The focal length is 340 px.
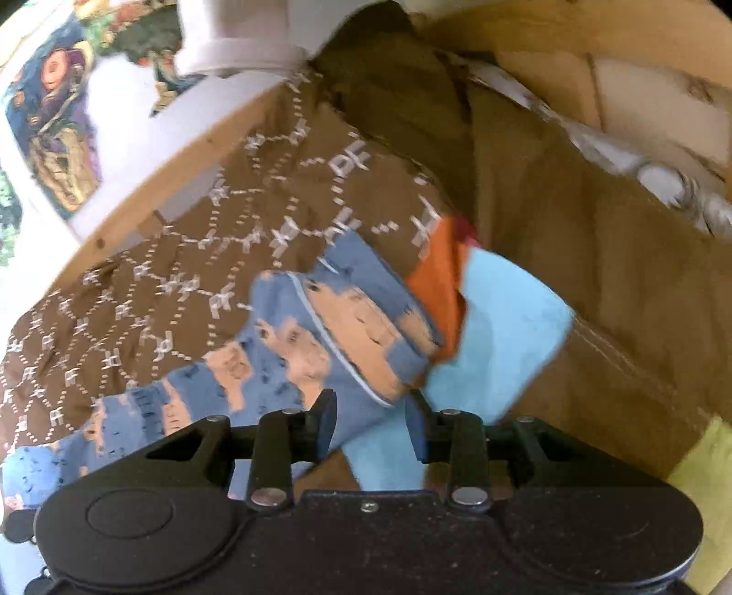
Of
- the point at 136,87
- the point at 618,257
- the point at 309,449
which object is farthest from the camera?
the point at 136,87

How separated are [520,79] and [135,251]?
1.984ft

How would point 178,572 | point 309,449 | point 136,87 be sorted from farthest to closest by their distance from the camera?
point 136,87 → point 309,449 → point 178,572

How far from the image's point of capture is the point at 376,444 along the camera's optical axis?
0.167m

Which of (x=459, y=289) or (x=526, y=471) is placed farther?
(x=459, y=289)

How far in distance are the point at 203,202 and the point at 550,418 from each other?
1.727ft

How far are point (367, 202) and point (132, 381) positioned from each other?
362mm

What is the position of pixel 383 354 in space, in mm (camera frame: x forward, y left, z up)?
(173, -6, -20)

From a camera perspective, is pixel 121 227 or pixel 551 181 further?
pixel 121 227

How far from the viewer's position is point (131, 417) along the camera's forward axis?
0.306 meters

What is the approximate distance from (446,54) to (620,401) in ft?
1.330

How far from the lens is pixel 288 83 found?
33.2cm

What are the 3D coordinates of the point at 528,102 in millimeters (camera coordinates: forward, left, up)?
(227, -134, 181)

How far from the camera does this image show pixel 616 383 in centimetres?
8.9

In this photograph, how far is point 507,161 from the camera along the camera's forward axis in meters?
0.179

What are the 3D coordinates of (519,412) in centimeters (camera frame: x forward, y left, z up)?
(11.6, -5.6, -3.6)

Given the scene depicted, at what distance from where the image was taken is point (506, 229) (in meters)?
0.166

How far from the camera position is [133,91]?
0.386 m

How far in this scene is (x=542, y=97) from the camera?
25.0 cm

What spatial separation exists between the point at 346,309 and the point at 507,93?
0.242 m

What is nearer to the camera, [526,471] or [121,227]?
[526,471]

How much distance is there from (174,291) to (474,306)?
368mm

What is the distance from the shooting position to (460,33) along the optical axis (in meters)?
0.291
